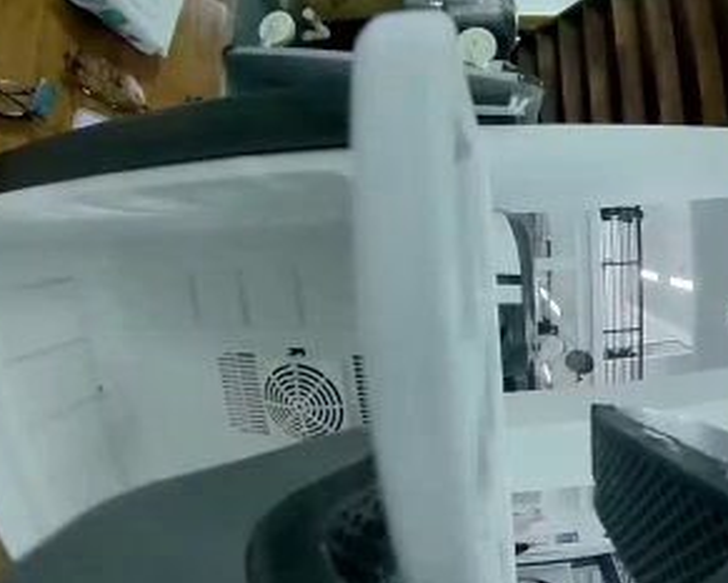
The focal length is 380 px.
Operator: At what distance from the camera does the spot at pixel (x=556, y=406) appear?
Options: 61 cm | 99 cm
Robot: 99 cm
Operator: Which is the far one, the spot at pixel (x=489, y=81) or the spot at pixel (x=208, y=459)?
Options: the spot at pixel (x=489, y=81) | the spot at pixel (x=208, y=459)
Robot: the spot at pixel (x=489, y=81)
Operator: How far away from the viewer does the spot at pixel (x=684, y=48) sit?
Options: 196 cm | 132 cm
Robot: 132 cm
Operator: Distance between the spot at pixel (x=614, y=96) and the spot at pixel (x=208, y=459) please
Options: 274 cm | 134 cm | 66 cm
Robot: 274 cm
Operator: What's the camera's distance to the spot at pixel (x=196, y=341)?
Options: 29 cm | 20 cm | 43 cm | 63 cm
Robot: 43 cm
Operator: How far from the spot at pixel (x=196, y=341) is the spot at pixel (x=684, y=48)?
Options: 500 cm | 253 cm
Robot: 253 cm
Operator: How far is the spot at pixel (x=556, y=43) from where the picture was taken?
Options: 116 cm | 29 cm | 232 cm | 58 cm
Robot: 232 cm
